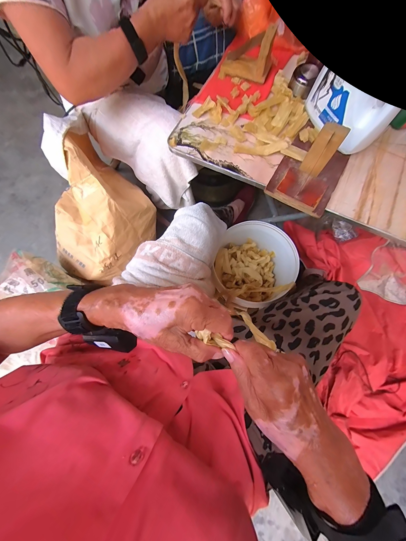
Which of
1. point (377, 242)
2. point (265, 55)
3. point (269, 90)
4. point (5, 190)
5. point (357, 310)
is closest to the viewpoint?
point (357, 310)

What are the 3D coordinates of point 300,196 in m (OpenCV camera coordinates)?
(0.184, -0.139, 0.396)

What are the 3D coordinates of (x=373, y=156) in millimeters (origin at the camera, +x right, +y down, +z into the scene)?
(362, -244, 448)

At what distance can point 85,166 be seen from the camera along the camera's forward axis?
51.0 centimetres

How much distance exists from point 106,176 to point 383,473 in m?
1.362

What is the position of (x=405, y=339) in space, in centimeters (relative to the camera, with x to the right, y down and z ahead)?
(76.7, 26.2, 79.6)

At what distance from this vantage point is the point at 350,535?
0.533 feet

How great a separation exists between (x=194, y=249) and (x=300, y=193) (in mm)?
239

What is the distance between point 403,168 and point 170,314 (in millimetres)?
572

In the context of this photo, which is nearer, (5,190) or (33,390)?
(33,390)

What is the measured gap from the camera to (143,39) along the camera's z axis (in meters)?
0.431

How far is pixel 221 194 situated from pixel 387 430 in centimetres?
106.2

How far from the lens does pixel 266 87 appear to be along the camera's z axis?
0.504 metres

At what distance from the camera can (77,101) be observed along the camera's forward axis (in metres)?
0.470

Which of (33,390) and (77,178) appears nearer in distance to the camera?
(33,390)

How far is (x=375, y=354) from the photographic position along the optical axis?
76.0 cm

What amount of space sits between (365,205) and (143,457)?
53.4cm

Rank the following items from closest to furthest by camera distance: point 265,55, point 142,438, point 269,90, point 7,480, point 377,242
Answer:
1. point 7,480
2. point 142,438
3. point 265,55
4. point 269,90
5. point 377,242

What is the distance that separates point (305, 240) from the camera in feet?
2.722

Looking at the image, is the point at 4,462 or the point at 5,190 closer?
the point at 4,462

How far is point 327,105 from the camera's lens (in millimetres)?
400

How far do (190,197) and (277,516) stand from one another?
108.1 centimetres

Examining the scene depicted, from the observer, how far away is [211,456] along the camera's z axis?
0.253m
